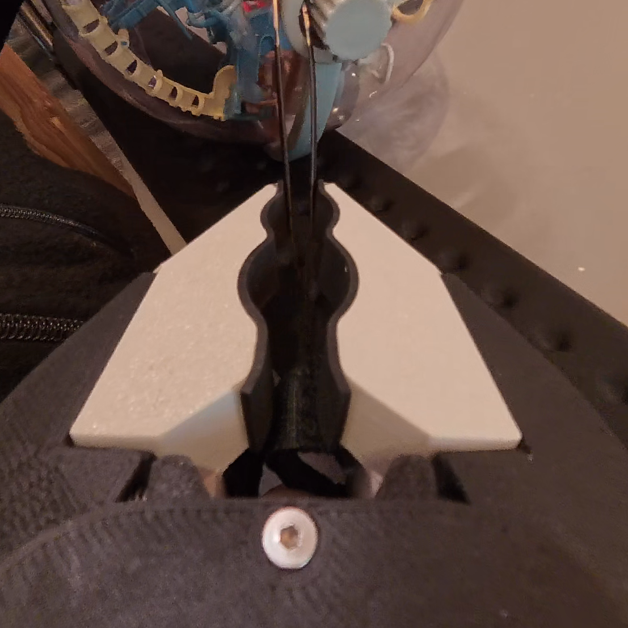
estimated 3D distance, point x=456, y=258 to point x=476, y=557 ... 139 millimetres
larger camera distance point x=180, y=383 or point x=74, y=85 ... Point x=74, y=85
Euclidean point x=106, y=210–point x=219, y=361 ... 149 millimetres
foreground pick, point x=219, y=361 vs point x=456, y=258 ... Point x=219, y=361
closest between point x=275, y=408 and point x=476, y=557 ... Point x=476, y=557
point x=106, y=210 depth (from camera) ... 193 millimetres
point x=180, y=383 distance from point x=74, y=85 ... 391 millimetres
